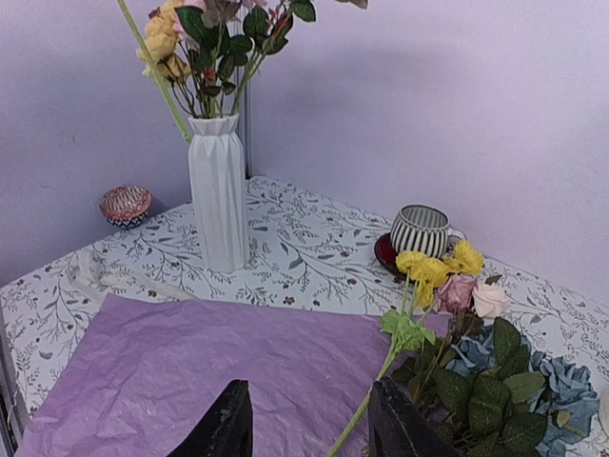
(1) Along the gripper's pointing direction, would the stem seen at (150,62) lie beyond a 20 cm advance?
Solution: yep
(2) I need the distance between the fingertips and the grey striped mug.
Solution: 42.6 cm
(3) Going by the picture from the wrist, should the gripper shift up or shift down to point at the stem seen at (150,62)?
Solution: up
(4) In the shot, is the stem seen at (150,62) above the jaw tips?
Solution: yep
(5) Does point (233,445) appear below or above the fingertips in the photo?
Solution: below
